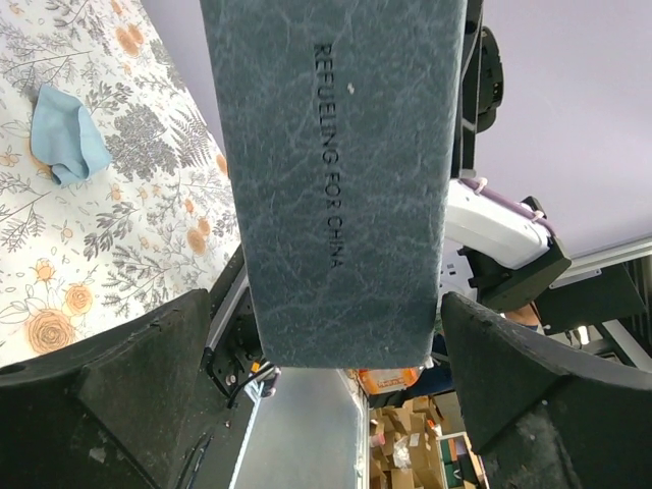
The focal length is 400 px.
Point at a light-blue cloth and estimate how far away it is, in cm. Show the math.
Position in the image: (66, 140)
Edges: (32, 149), (90, 118)
Span in the image = √((90 - 32)² + (149 - 118)²) = 66 px
Actual span ≈ 6.2 cm
Distance from the camera = focal length × actual span / span in the image = 400 × 6.2 / 66 = 37.6 cm
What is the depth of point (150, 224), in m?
0.490
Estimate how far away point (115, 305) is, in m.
0.399
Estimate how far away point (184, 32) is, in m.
0.686
